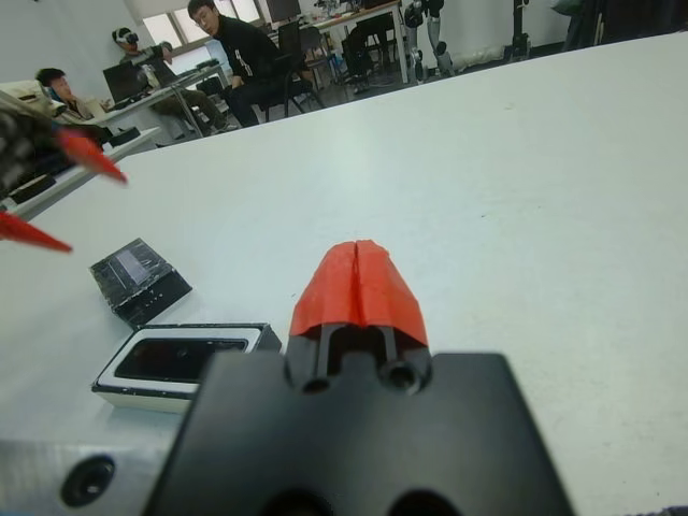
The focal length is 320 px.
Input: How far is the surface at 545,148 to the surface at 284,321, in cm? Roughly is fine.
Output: About 26 centimetres, straight-line.
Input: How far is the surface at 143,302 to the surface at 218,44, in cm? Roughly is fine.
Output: About 235 centimetres, straight-line.
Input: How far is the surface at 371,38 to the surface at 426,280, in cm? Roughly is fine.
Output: About 318 centimetres, straight-line.
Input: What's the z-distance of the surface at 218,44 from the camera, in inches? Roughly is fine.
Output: It's 77 inches away.
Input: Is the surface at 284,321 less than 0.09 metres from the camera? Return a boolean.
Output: false
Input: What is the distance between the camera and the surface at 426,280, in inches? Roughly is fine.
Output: Roughly 8 inches from the viewpoint.
